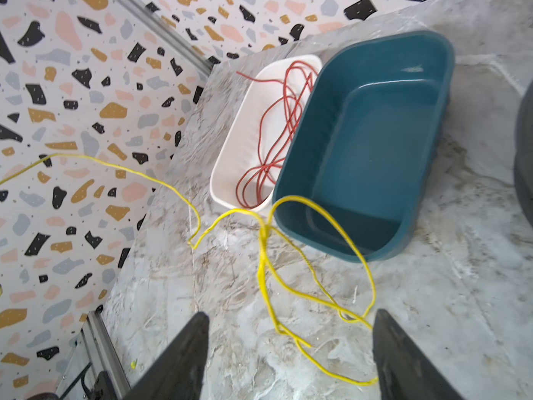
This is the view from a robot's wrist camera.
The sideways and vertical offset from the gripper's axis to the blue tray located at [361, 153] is 98 mm right and 40 mm down.
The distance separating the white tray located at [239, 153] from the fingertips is 388 mm.
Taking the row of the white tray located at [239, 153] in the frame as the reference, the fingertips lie below it.
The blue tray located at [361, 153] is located 276 mm from the end effector's fingertips.
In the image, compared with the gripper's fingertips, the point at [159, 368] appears lower.
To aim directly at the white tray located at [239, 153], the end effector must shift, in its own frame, down.
